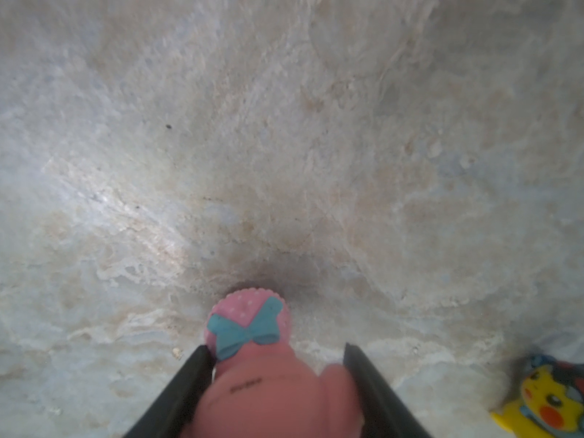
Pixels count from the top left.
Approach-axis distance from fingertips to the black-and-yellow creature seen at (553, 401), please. about 1.2 centimeters
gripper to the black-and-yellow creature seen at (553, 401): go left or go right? right
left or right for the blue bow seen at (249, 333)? left
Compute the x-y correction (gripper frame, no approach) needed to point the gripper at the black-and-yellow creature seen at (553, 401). 13.9 centimeters to the right, 4.6 centimeters down
